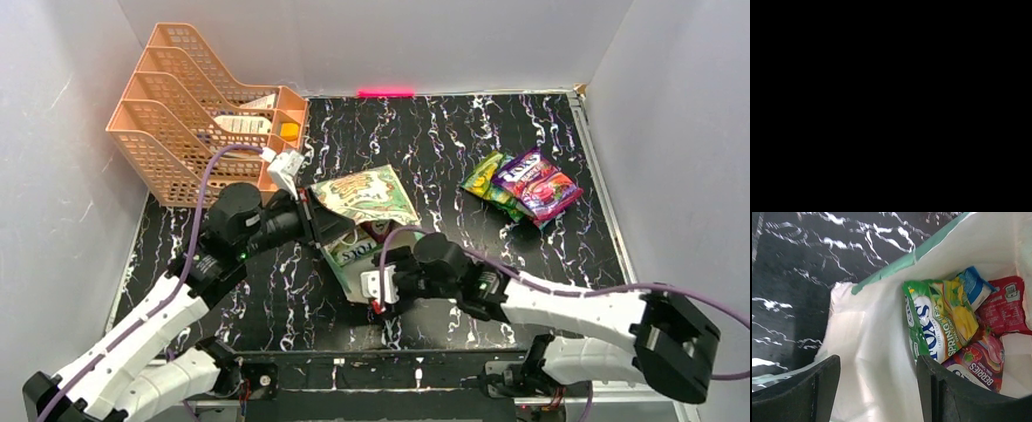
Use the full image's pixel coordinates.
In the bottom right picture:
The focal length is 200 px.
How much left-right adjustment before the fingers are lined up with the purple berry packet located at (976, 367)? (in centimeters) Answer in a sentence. The left/right displacement of the purple berry packet located at (976, 367) relative to the tool tip is 13.4cm to the right.
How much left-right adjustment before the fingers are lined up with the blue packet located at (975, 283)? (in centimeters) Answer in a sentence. The left/right displacement of the blue packet located at (975, 283) relative to the tool tip is 13.6cm to the right.
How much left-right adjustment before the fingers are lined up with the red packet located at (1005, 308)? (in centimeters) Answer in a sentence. The left/right displacement of the red packet located at (1005, 308) relative to the tool tip is 18.8cm to the right.
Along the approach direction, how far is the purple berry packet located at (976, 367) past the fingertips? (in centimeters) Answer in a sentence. The approach depth from the fingertips to the purple berry packet located at (976, 367) is about 6.4cm.
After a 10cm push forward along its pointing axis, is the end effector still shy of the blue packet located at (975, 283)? Yes.
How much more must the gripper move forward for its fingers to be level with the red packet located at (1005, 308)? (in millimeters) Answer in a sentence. The remaining forward travel before the fingers are even with the red packet located at (1005, 308) is 143mm.
